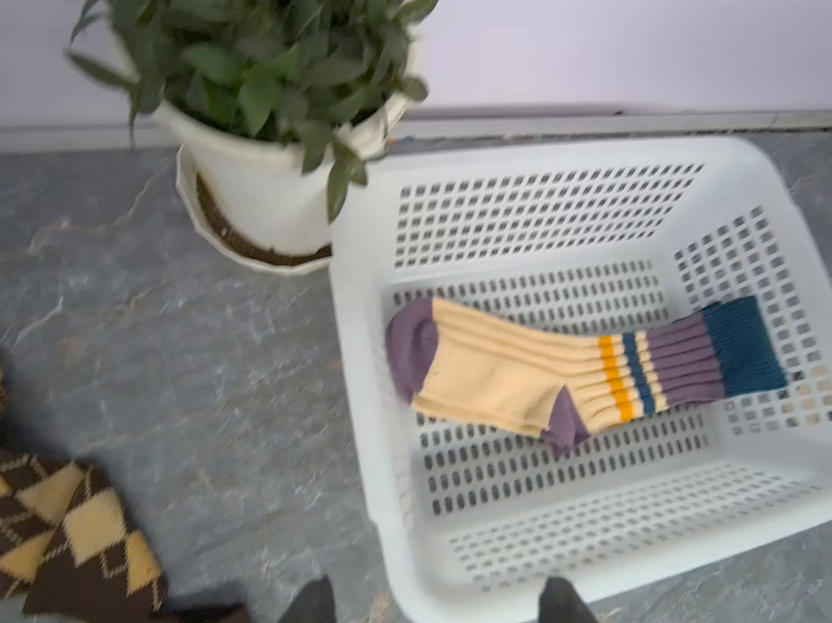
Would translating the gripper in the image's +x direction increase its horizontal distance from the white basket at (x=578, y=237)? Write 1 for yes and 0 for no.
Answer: 0
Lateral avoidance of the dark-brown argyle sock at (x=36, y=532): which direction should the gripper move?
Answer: right
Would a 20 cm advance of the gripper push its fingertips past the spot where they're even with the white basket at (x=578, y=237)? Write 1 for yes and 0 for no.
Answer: 0
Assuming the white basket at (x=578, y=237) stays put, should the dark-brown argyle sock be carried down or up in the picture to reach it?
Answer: up
